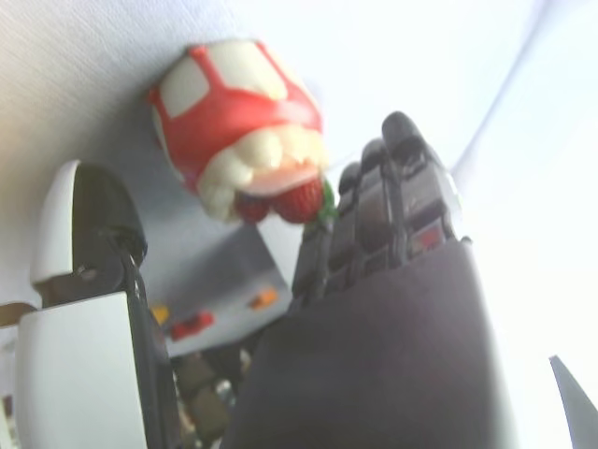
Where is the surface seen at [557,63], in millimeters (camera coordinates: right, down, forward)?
(184, -136, 234)

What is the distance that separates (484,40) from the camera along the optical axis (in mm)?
204

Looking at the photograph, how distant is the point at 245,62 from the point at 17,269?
6.61 inches

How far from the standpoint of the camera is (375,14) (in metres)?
0.139

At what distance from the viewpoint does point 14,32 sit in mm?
79

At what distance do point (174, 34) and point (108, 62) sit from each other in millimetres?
23

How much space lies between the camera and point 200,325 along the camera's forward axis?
17.04 inches

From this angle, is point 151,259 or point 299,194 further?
point 151,259

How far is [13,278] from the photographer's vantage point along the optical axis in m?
0.166

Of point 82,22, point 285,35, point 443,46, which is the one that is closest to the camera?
point 82,22

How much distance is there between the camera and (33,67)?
8.9 cm

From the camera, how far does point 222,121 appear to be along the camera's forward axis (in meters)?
0.102

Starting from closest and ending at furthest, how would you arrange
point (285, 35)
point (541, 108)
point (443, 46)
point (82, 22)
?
point (82, 22) → point (285, 35) → point (443, 46) → point (541, 108)

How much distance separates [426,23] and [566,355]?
54.9cm

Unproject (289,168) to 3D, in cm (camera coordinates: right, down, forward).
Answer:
(-1.1, -2.5, 10.9)

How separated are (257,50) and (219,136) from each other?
0.122 feet

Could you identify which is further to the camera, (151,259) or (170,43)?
(151,259)

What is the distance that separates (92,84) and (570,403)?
0.684 m

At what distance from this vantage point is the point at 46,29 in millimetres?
83

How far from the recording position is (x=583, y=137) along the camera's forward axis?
255 mm

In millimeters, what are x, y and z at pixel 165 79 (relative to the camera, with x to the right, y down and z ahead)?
(-56, -58, 111)

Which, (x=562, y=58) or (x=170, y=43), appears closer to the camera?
(x=170, y=43)

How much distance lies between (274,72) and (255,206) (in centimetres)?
4.8
